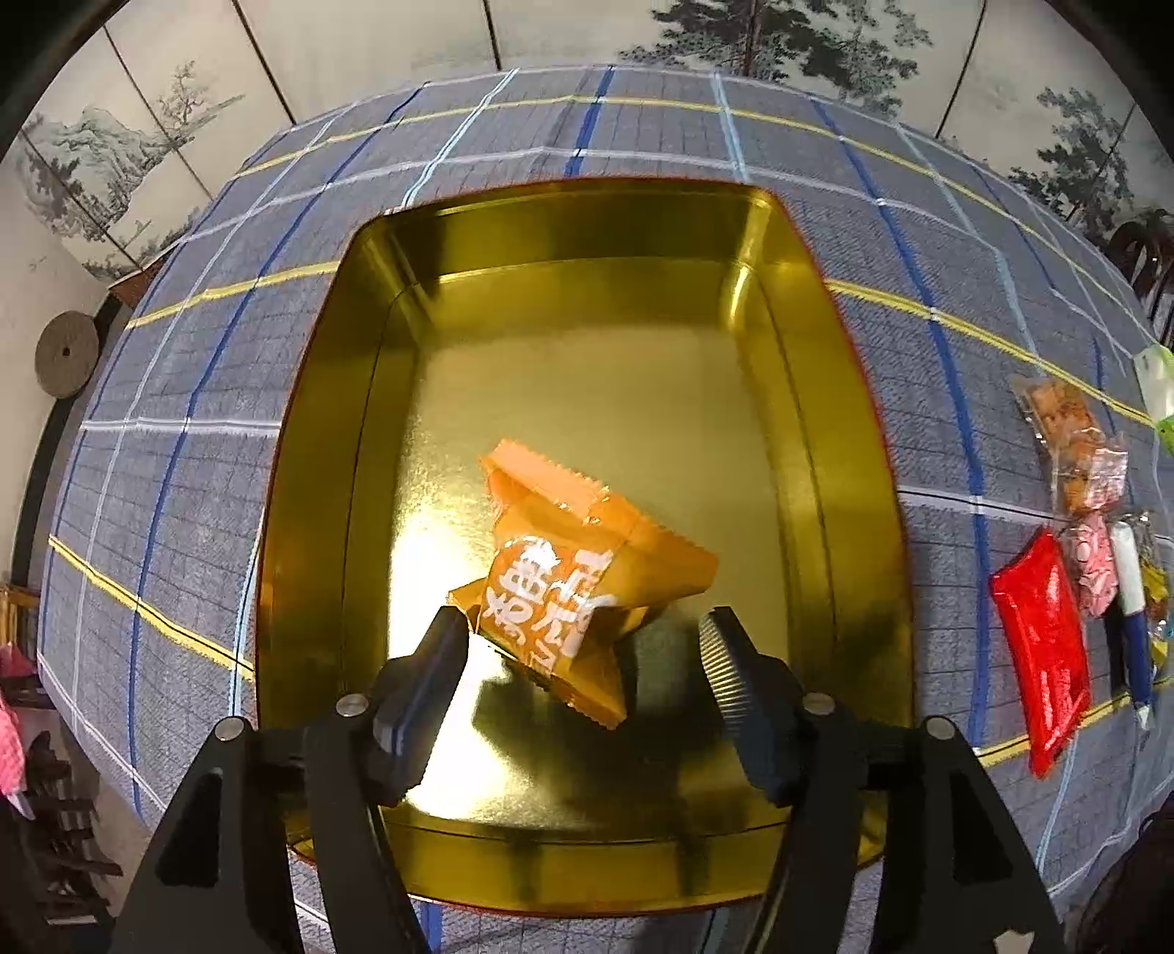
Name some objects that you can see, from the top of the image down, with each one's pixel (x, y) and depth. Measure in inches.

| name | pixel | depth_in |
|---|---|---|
| gold metal tray | [680, 347] | 6.9 |
| orange snack packet | [576, 567] | 4.0 |

